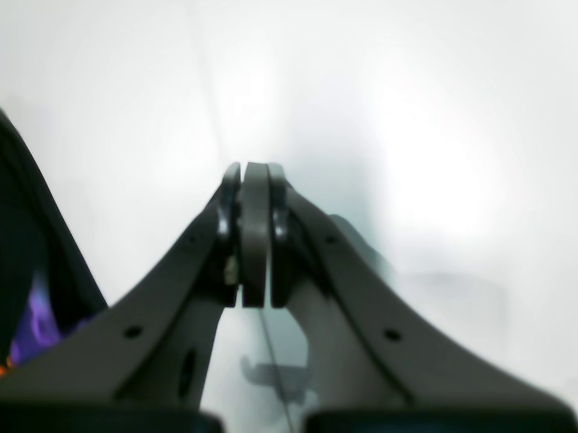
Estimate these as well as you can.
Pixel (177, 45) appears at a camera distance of 209 millimeters.
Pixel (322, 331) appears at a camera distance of 79 millimeters.
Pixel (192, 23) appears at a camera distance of 206 millimeters.
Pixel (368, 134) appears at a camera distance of 184 millimeters.
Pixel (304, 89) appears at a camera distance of 192 millimeters.
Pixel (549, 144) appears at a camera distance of 163 millimeters.
